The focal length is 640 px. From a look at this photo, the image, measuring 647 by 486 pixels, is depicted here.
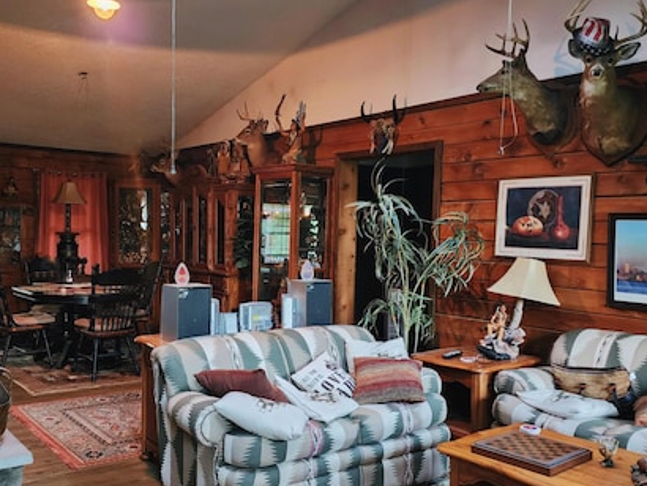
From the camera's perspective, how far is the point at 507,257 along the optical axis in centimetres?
458

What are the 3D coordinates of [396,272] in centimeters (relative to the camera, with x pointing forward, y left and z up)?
(482, -54, -22)

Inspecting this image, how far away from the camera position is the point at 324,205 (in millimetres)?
5947

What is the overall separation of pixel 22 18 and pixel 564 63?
4.10m

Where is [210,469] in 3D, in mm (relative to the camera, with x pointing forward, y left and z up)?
(2895, 520, -1042)

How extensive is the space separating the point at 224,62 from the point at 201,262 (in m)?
2.33

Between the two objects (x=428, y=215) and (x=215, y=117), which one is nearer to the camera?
(x=428, y=215)

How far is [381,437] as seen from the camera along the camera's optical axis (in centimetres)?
329

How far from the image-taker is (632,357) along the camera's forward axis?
370cm

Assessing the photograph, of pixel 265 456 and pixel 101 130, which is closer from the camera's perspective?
pixel 265 456

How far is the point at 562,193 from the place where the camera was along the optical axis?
4263 millimetres

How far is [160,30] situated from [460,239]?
3.21 m

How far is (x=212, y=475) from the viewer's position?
113 inches

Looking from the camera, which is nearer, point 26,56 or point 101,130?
point 26,56

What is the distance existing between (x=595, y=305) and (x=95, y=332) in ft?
14.0

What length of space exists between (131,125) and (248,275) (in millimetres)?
2349

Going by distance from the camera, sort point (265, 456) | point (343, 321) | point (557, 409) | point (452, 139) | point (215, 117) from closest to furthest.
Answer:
1. point (265, 456)
2. point (557, 409)
3. point (452, 139)
4. point (343, 321)
5. point (215, 117)

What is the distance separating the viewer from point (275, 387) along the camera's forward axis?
3.25 meters

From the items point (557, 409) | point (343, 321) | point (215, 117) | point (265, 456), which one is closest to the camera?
point (265, 456)

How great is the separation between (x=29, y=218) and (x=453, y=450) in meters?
6.71

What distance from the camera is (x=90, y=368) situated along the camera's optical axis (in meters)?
6.27

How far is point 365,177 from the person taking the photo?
6.30 m

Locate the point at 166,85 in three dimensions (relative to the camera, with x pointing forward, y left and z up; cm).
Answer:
(679, 166, 165)
